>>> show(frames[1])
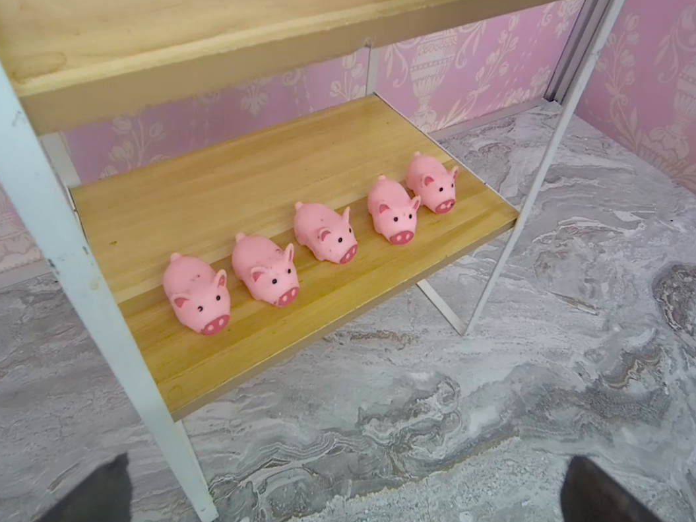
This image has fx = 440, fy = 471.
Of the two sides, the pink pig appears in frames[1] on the left.
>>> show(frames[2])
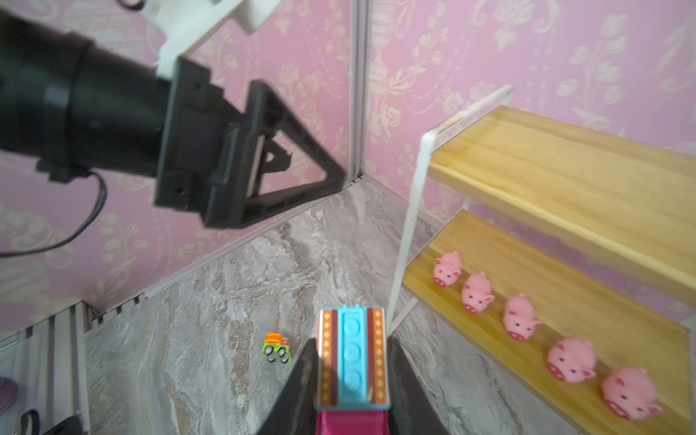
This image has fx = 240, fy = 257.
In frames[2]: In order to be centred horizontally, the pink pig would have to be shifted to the left.
